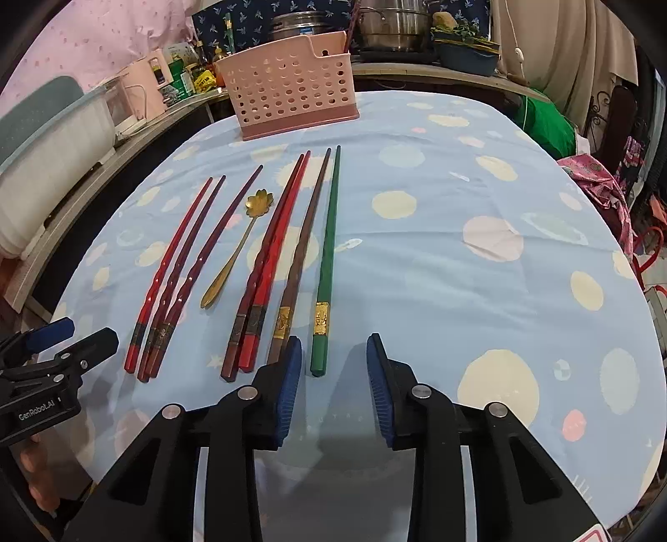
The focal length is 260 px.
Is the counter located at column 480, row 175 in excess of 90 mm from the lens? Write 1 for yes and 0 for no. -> 1
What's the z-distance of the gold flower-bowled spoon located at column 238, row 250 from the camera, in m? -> About 0.187 m.
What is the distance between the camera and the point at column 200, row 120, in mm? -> Somewhere near 613 mm.
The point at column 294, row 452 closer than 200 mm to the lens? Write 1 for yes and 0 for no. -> 1
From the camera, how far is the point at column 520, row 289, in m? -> Somewhere near 0.130 m.
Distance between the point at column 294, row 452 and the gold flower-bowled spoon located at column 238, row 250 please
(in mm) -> Just about 145 mm.
